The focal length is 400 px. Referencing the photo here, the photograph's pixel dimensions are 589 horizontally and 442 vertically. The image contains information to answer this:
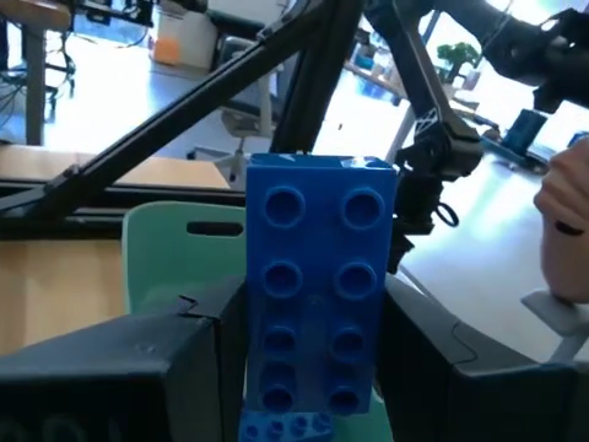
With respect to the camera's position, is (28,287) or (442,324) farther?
(28,287)

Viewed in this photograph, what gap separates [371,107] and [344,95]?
31.4 cm

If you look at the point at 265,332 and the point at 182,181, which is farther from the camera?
the point at 182,181

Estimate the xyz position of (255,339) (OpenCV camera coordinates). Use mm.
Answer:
(-7, 22, 73)

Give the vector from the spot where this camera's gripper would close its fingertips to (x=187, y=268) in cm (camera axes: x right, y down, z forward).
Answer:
(-8.6, 1.6, 19.1)

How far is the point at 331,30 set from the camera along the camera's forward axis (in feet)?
1.125

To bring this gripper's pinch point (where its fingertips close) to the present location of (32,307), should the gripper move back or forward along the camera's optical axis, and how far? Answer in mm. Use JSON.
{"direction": "forward", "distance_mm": 148}

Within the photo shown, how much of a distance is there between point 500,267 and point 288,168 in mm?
2800

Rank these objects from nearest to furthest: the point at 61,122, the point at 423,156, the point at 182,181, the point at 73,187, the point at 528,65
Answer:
the point at 73,187, the point at 528,65, the point at 182,181, the point at 423,156, the point at 61,122

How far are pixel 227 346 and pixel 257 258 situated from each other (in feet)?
0.084

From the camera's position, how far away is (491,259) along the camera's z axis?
8.554ft

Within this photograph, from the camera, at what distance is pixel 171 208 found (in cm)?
28.0

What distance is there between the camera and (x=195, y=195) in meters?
0.409

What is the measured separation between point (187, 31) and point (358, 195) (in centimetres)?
477.5

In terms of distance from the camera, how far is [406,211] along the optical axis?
1.851ft

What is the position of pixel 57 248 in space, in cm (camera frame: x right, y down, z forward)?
(-19.6, 2.3, 31.4)

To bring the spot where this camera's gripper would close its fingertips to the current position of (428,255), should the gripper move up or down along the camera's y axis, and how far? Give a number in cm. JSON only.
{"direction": "down", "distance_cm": 18.7}

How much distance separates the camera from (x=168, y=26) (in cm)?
413.4

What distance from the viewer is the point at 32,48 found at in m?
1.278

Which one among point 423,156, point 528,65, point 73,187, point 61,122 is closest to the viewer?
point 73,187

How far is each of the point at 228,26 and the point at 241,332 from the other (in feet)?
15.304

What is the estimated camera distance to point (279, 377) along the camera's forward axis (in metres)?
0.090

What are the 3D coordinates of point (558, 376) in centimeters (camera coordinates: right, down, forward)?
(2.4, 1.4, 3.8)

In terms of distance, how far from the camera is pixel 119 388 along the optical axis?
34mm

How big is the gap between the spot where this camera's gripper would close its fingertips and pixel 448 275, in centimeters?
233.9

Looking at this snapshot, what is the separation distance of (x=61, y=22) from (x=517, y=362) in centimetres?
159.0
